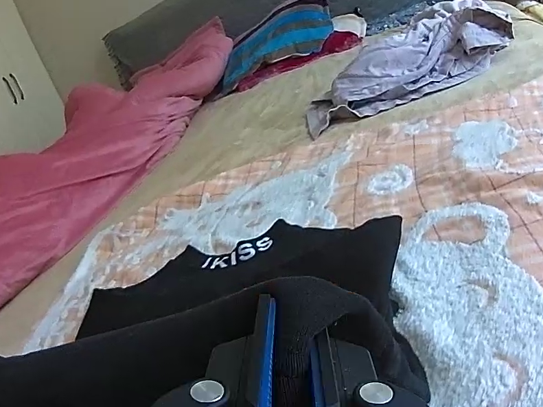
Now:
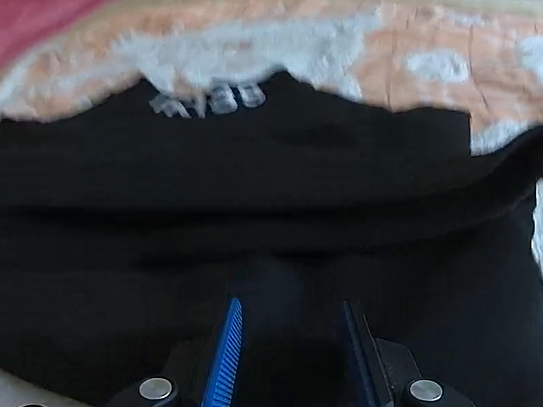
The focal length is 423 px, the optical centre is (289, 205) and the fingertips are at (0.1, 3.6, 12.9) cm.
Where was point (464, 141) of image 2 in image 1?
[396, 238]
